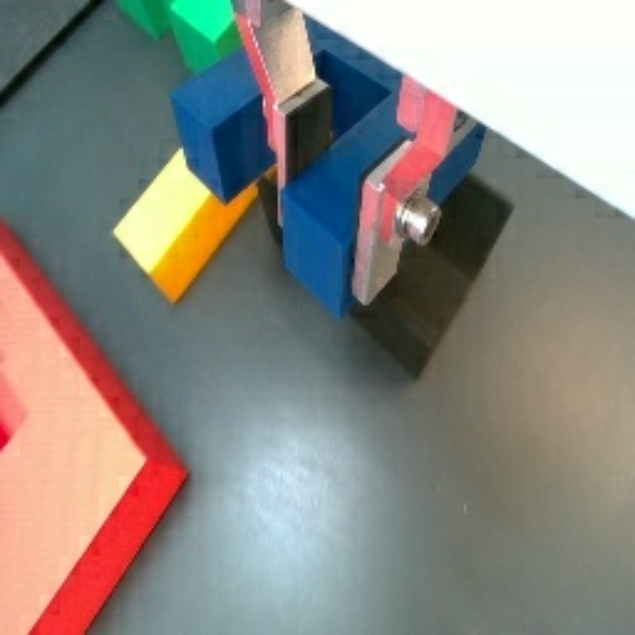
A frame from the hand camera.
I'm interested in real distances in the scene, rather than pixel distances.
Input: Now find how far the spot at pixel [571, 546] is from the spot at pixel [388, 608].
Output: They're about 3.8 inches apart.
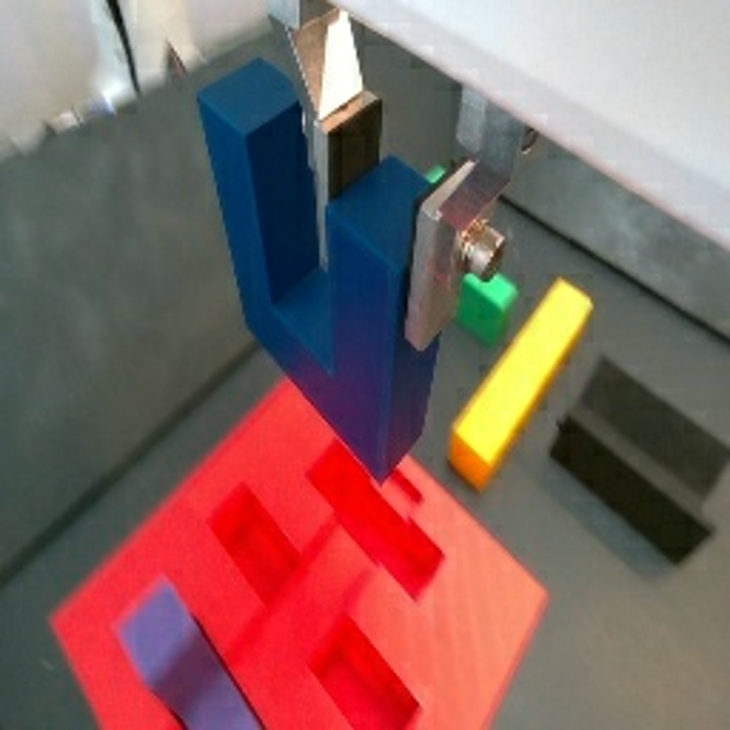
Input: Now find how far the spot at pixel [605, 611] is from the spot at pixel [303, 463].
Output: They're about 9.8 inches apart.
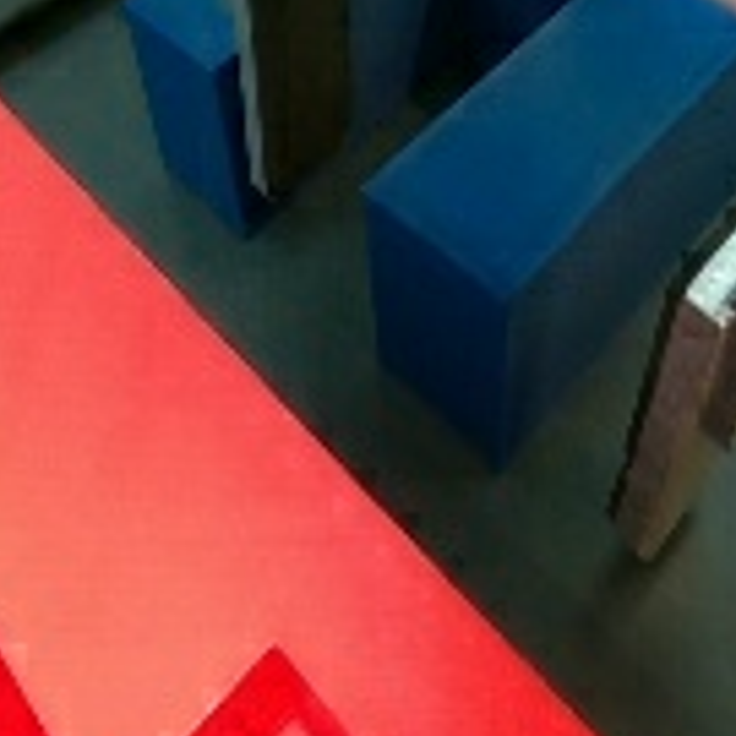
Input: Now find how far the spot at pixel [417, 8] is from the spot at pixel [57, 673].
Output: They're about 6.0 inches apart.
